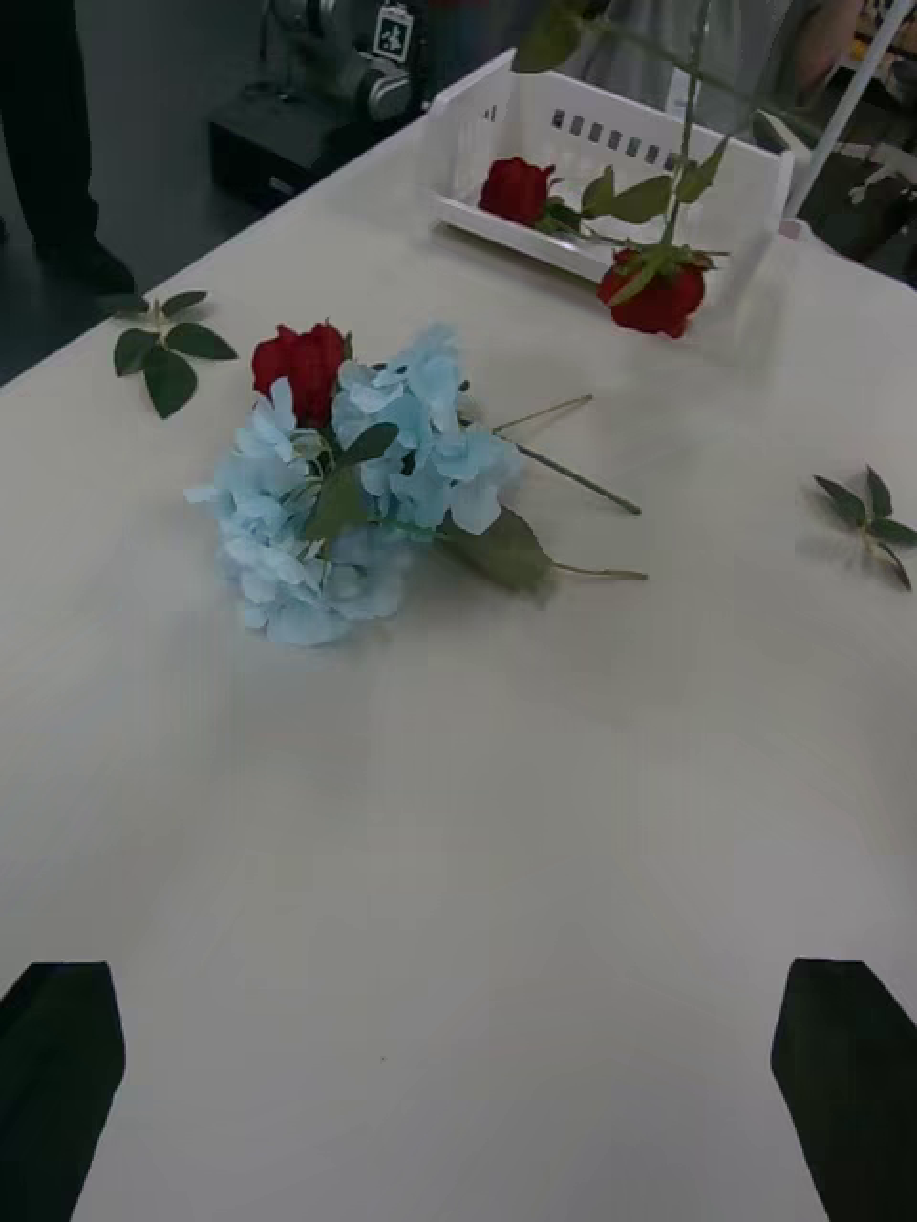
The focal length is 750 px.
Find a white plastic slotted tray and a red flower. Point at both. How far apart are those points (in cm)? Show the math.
White plastic slotted tray: at (463, 134), depth ≈ 82.4 cm
Red flower: at (514, 188), depth ≈ 78.2 cm
Gap in the image plane ≈ 10.0 cm
Depth gap = 82.4 - 78.2 = 4.2 cm
Distance = √(gap in the image plane² + depth gap²) = √(10.0² + 4.2²) = 10.8 cm
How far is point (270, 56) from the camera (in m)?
3.005
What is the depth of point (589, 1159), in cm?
33.0
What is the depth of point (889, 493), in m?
0.680
